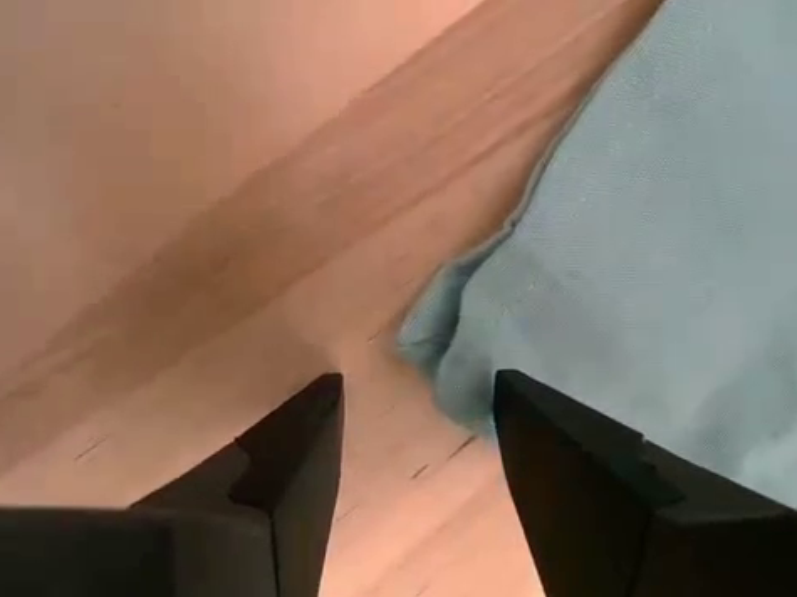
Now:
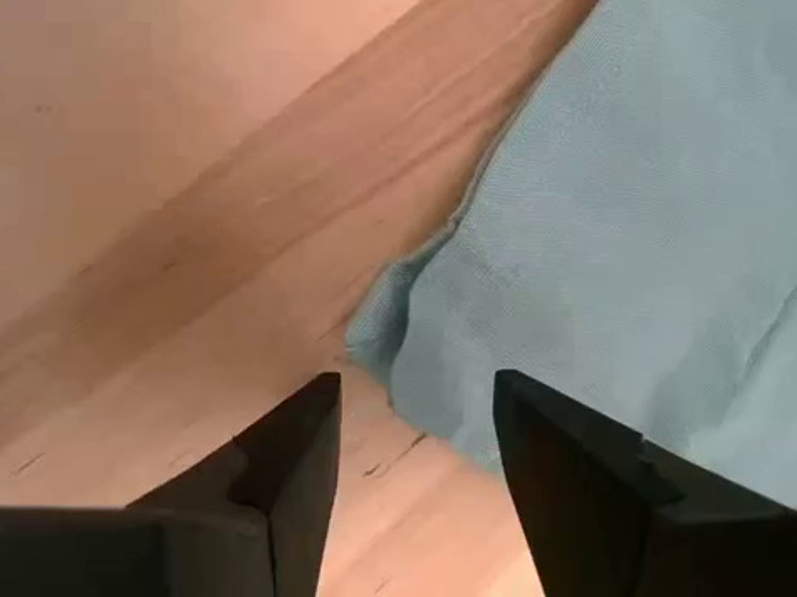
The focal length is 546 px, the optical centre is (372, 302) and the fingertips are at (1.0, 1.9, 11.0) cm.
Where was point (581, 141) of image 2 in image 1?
[643, 142]
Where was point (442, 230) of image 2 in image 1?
[498, 232]
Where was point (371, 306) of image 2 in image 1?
[424, 306]
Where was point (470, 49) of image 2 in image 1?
[534, 45]
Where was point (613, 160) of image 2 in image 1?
[674, 162]
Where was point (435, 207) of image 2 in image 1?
[494, 207]
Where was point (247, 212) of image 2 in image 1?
[304, 210]
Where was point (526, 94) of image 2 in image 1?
[589, 92]
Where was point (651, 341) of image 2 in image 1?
[706, 351]
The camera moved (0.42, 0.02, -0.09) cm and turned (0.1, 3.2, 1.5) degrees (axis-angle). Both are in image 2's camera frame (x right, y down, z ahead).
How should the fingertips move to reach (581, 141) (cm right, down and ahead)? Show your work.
Match in image 1: (643, 142)
Lens distortion: small
With the camera's turn undone = (643, 142) rotated by (-0.1, -3.2, -1.5) degrees = (602, 141)
Disparity in x = 602 - 581 = 21 px
Pixels from centre = 602 - 372 = 230 px
Depth = (focal length * move right - pixels from centre * move ahead) / disparity = (546 * 0.42 - 230 * (-0.09)) / 21 = (229.32 - (-20.7)) / 21 = 250.02 / 21 = 11.9 cm
Right of the camera = (x - centre x) * depth / focal length = (581 - 372) * 11.9 / 546 = 4.6 cm
Down from the camera = (y - centre y) * depth / focal length = (141 - 302) * 11.9 / 546 = -3.5 cm
From the fingertips = (right, down, depth) - fingertips = (4.6, -3.5, 11.9) - (1.0, 1.9, 11.0) = (3.6, -5.4, 0.9) cm
Between the fingers? no
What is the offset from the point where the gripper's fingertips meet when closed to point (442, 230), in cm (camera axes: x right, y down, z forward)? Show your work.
Match in image 1: (498, 232)
Lens distortion: small
With the camera's turn undone = (498, 232) rotated by (-0.1, -3.2, -1.5) degrees = (464, 231)
Disparity in x = 464 - 442 = 22 px
Pixels from centre = 464 - 372 = 92 px
Depth = (focal length * move right - pixels from centre * move ahead) / disparity = (546 * 0.42 - 92 * (-0.09)) / 22 = (229.32 - (-8.28)) / 22 = 237.6 / 22 = 10.8 cm
Right of the camera = (x - centre x) * depth / focal length = (442 - 372) * 10.8 / 546 = 1.4 cm
Down from the camera = (y - centre y) * depth / focal length = (230 - 302) * 10.8 / 546 = -1.4 cm
From the fingertips = (right, down, depth) - fingertips = (1.4, -1.4, 10.8) - (1.0, 1.9, 11.0) = (0.4, -3.3, -0.2) cm
Between the fingers? no
